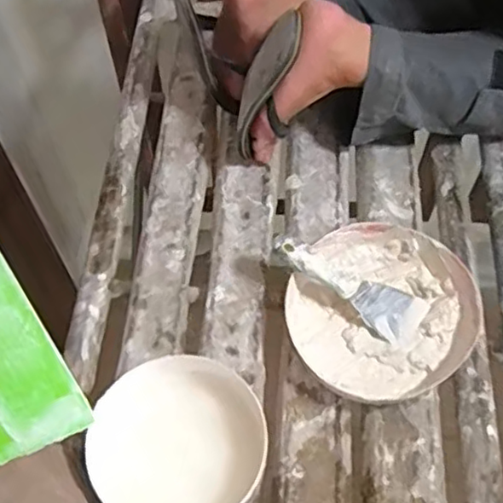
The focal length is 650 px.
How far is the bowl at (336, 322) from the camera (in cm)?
76.0
